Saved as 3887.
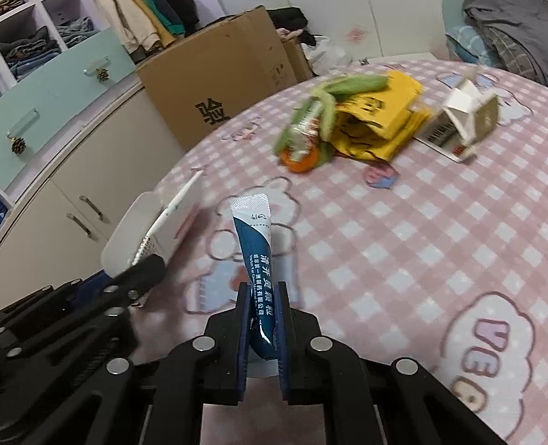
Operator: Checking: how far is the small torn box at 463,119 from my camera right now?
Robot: Maybe 5.9 in.
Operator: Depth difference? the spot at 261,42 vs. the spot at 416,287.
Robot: My estimate is 25.1 in.
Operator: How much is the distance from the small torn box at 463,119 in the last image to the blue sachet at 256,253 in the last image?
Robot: 6.6 in or so.
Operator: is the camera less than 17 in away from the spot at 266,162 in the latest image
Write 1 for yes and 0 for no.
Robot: 1
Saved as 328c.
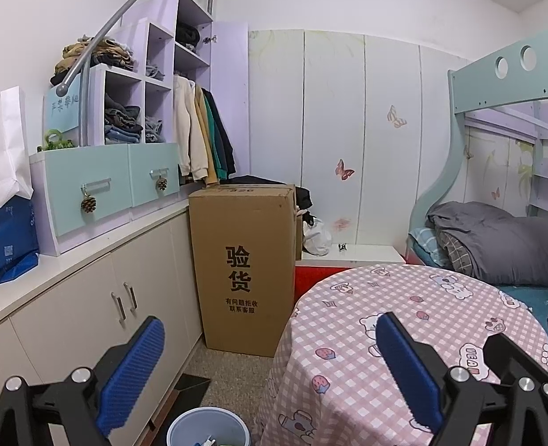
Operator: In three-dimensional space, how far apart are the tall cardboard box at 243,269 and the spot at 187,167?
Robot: Roughly 21.6 in in a straight line.
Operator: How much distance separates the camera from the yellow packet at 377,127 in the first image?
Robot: 7.2 in or so.
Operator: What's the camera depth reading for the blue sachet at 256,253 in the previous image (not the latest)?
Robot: Its depth is about 5.2 in.
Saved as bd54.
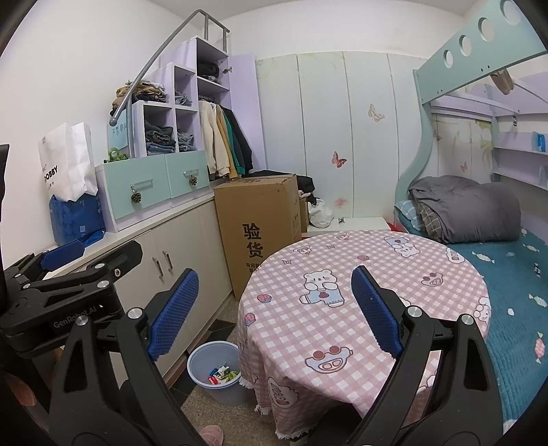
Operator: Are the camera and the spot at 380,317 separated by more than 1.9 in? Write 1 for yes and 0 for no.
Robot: 1
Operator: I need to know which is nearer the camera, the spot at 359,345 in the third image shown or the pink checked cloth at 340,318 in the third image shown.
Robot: It looks like the spot at 359,345 in the third image shown is nearer.
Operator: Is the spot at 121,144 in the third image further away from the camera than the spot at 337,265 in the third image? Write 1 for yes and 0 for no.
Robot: 1
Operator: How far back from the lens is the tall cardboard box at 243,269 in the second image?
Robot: 46.5 in, roughly.
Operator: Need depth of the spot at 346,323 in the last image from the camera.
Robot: The depth is 11.8 in.
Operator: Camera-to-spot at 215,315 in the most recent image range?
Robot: That's 48.4 in.
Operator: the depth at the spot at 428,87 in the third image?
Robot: It's roughly 40.9 in from the lens.
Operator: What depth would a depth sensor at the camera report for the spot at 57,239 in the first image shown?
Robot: It's roughly 23.7 in from the lens.
